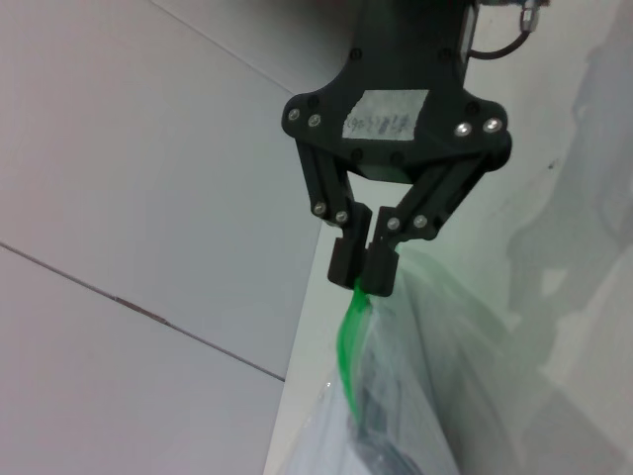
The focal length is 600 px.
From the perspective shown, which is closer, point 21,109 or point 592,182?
point 592,182

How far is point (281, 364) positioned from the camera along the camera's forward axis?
54.8cm

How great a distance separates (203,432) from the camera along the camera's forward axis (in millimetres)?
477

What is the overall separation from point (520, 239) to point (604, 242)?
2.35 inches

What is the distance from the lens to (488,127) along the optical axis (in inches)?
7.40

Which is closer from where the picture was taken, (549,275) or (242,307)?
(549,275)

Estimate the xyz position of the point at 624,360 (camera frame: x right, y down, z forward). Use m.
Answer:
(0.118, 0.045, 0.229)

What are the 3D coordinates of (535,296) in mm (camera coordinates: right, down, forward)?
(109, 27, 292)

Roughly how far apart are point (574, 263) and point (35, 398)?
1.168 feet

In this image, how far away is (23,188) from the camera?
0.491 m

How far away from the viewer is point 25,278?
1.500ft

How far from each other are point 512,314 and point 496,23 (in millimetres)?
320

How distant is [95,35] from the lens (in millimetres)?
624

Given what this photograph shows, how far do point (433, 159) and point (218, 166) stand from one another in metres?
0.463

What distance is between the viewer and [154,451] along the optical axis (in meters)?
0.450

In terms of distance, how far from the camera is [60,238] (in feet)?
1.607

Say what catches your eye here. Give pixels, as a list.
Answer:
- strip [348, 346]

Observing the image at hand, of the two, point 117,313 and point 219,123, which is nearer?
point 117,313
